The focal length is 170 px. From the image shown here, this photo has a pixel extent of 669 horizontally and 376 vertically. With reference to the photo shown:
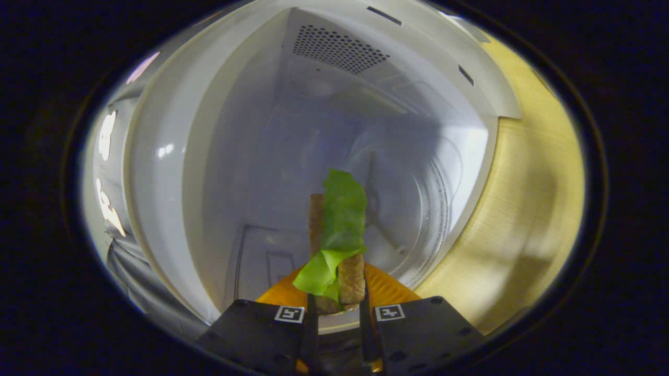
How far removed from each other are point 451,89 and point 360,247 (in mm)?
140

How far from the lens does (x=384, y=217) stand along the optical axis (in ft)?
0.615

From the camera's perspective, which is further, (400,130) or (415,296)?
(400,130)

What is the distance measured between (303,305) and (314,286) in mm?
16

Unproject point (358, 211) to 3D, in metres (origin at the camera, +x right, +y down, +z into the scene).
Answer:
(0.015, 0.014, 0.106)

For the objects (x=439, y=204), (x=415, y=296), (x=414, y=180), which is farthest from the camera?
(x=414, y=180)

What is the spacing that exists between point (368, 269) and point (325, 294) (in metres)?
0.043

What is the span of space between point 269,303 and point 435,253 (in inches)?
5.70

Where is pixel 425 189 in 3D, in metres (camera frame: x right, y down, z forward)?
(0.090, -0.002, 0.149)

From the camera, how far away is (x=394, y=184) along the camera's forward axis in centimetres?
18.7

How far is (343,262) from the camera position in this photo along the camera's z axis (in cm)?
9.6

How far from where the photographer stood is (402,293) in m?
0.078

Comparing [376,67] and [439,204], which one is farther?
[439,204]

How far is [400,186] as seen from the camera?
17.9cm

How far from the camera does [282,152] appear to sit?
27.2 centimetres

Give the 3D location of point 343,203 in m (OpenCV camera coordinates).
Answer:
(0.006, 0.009, 0.106)

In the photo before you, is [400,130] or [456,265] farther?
[400,130]

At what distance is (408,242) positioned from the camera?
0.494 feet

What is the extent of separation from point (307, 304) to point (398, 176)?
171 mm

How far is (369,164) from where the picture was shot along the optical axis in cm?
23.7

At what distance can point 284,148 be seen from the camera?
27.1 centimetres

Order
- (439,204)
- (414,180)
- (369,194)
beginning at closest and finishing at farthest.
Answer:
(439,204)
(414,180)
(369,194)

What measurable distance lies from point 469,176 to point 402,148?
0.094 metres
